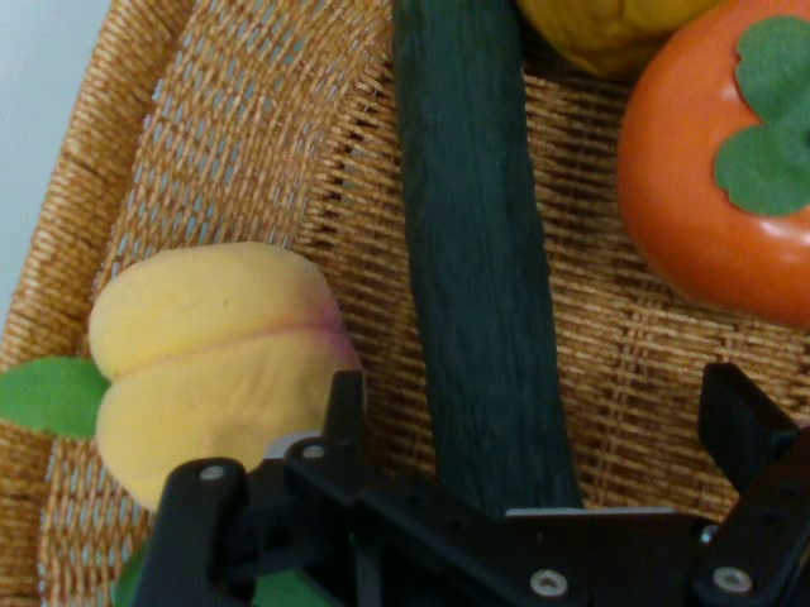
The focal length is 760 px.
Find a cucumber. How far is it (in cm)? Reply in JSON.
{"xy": [479, 266], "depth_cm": 21.7}
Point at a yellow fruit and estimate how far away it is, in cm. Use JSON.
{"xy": [220, 344], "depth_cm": 19.4}
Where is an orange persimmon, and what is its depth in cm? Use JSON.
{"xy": [732, 258], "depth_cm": 17.6}
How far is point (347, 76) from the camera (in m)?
0.274
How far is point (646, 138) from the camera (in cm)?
18.6
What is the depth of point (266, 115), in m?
0.267
